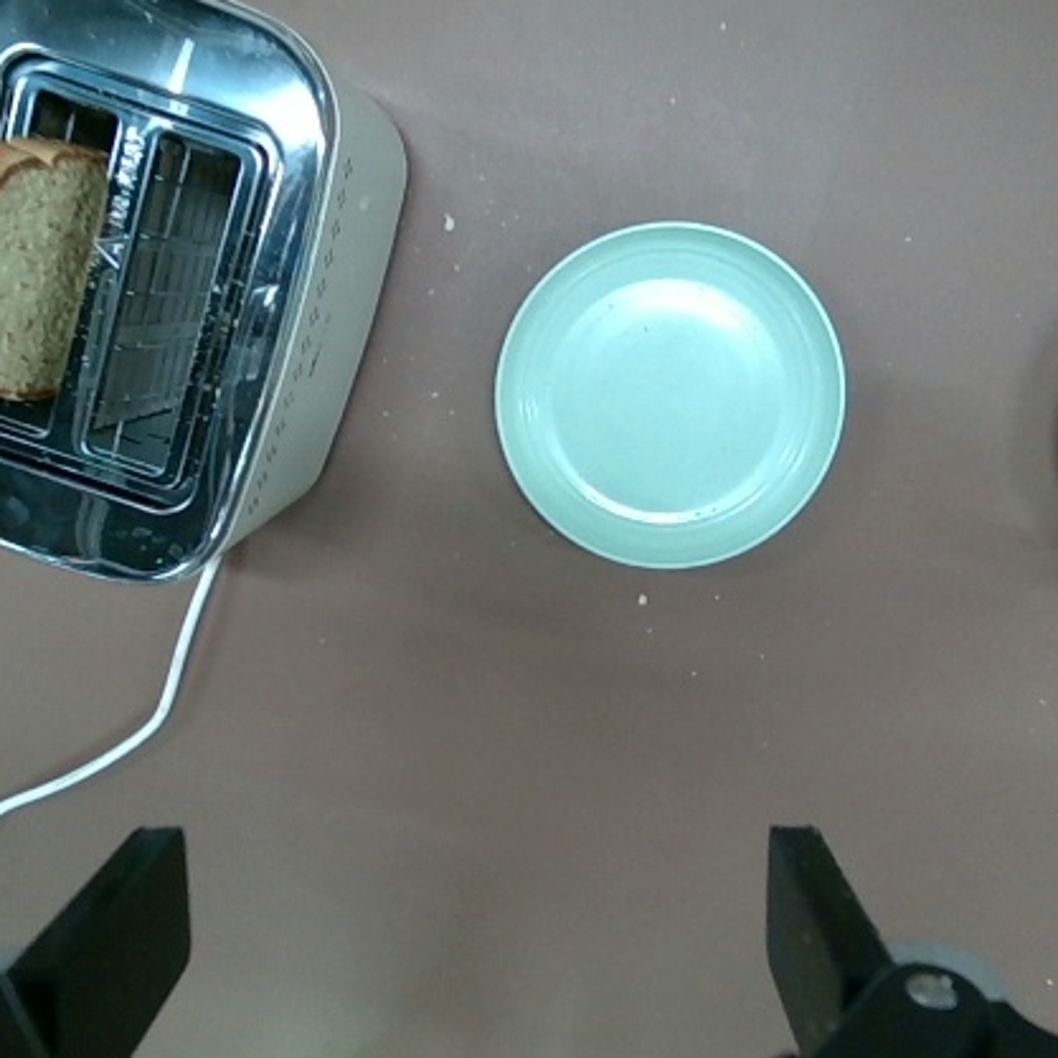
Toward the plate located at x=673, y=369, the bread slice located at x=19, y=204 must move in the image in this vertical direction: down.
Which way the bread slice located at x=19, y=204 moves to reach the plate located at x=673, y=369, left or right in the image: right.
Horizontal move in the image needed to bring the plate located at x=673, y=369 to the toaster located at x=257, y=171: left.
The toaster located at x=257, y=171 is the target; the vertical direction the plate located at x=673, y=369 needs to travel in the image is up.
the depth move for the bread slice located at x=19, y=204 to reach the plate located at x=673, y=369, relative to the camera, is farther
